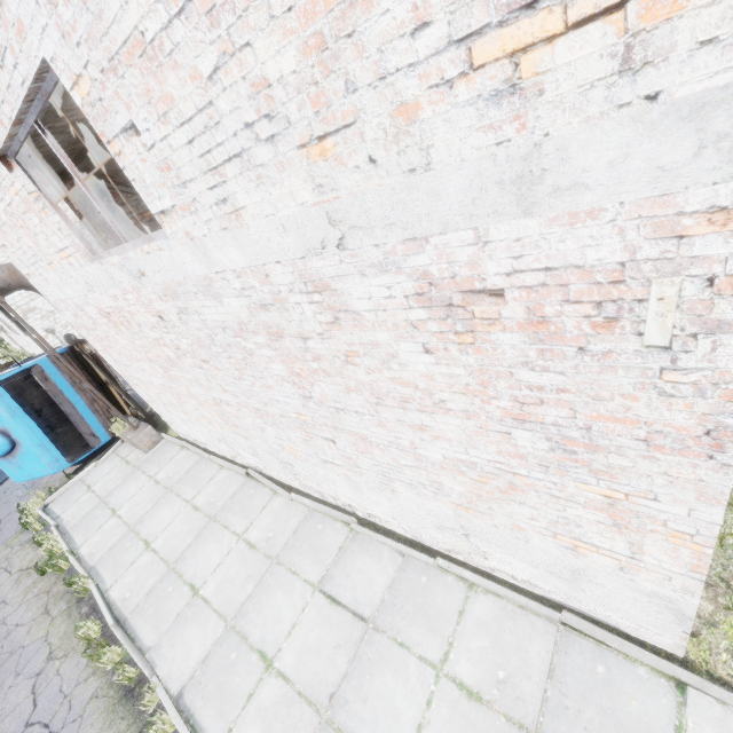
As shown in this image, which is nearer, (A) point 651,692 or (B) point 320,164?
(B) point 320,164

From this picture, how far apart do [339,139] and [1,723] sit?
9222 millimetres

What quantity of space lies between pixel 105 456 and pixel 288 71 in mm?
12250

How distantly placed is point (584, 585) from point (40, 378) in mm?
12735

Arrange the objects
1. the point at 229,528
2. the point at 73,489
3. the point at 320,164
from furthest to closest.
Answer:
the point at 73,489, the point at 229,528, the point at 320,164

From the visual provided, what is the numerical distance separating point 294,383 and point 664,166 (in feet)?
11.2

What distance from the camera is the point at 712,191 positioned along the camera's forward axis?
4.17 feet

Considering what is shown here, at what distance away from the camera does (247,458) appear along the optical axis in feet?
24.8

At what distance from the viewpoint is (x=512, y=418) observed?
2557 mm

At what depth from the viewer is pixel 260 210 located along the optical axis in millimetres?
2531

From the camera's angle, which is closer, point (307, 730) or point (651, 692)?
point (651, 692)

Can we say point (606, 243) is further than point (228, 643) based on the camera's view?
No

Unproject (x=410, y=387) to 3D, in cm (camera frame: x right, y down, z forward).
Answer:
(36, 17, 296)

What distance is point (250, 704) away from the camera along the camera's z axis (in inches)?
177

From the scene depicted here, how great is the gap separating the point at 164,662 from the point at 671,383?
6981mm

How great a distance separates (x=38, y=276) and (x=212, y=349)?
16.5 ft

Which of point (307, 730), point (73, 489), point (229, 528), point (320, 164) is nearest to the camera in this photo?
point (320, 164)

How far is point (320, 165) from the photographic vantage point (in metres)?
2.04

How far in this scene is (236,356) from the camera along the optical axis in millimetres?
4418

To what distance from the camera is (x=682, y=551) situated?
2525mm

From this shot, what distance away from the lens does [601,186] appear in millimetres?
1427

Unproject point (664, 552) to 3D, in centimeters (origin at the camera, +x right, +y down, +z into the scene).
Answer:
(214, 133, 263)

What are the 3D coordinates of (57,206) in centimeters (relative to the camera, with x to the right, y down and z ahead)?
(-400, -207, 475)
